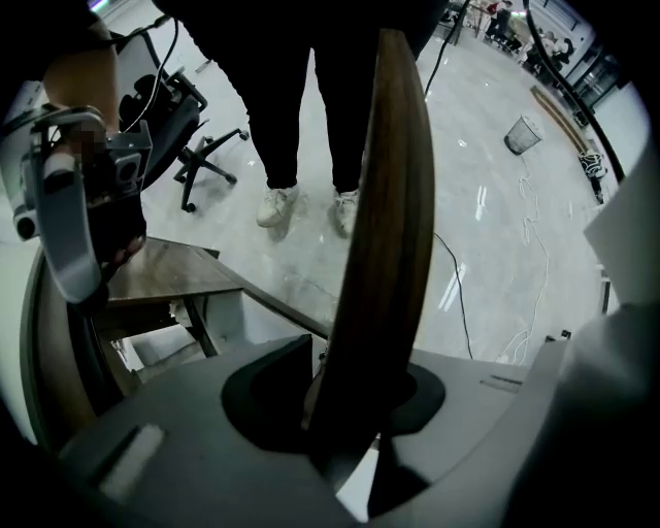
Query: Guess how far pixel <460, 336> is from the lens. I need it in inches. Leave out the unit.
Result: 23.0
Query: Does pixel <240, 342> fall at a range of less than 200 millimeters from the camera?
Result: no
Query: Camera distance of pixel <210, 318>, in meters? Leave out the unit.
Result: 0.491
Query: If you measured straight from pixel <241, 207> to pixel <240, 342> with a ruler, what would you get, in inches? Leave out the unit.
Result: 26.6
